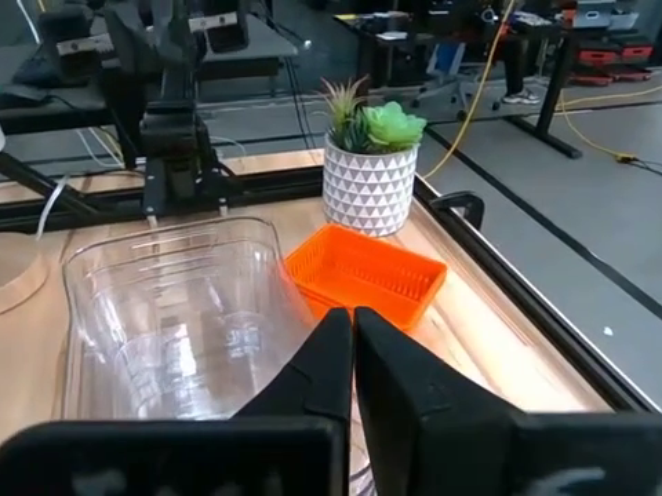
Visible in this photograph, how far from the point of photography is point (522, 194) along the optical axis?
9.381 ft

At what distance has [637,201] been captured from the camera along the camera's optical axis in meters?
2.833

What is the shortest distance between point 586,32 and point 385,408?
354.8 centimetres

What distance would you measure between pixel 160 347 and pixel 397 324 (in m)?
0.256

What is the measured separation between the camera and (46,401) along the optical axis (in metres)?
0.411

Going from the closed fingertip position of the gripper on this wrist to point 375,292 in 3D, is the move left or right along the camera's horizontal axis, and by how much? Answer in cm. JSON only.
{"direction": "right", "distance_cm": 4.7}

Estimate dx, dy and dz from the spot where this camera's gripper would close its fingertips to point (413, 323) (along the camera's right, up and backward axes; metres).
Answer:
(0.074, -0.054, -0.331)

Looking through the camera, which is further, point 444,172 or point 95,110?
point 444,172

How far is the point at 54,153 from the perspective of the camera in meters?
2.765

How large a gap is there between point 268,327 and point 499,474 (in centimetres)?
47.6

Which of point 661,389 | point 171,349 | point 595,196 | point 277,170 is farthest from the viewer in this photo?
point 595,196

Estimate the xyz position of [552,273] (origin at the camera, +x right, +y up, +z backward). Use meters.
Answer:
(1.072, -0.125, -2.213)

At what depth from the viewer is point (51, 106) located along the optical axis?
3.052 ft

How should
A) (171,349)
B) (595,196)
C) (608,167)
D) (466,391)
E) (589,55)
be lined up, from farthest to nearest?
(589,55) → (608,167) → (595,196) → (171,349) → (466,391)

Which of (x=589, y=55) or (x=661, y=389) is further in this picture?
(x=589, y=55)

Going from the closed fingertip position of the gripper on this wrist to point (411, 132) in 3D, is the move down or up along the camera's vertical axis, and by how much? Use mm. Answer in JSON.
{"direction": "up", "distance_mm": 175}

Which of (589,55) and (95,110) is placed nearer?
(95,110)

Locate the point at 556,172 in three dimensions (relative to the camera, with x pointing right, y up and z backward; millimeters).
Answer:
(1548, 517, -3138)

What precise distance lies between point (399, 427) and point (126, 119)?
100.2cm

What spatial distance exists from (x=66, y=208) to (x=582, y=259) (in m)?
2.367

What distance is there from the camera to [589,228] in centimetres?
257.6

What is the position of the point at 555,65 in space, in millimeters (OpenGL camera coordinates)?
(1700, 1389, -3462)

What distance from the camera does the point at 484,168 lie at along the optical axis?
316.9 centimetres

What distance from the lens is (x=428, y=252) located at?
0.640m

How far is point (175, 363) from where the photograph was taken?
1.499ft

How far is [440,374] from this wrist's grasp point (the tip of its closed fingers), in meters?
0.040

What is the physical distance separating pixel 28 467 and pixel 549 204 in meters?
3.066
